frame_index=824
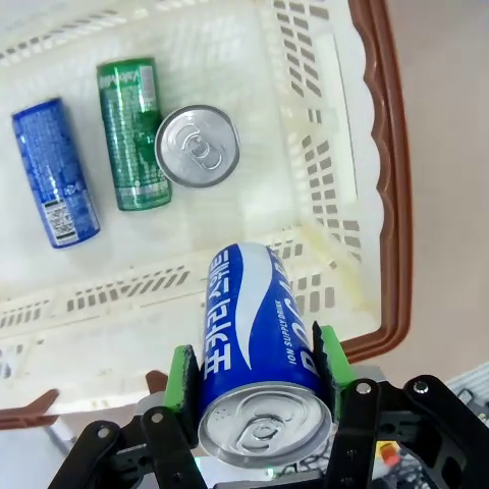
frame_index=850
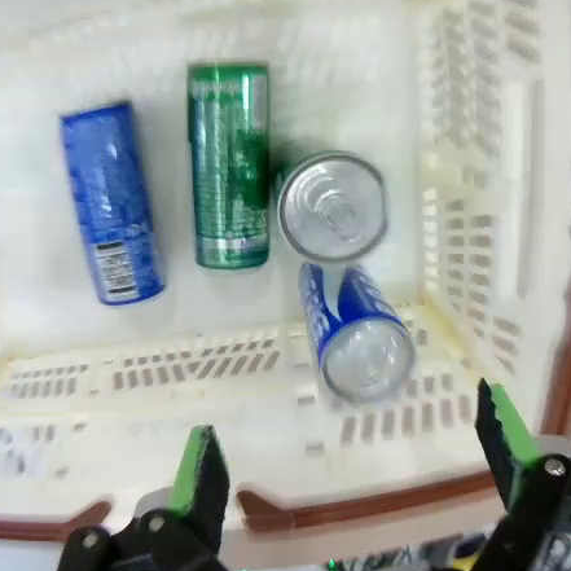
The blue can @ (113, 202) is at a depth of 10.5in.
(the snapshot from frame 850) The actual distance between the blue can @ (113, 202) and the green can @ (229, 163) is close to 3.0in.
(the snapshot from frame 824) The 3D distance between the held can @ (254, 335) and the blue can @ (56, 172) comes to 9.5in.
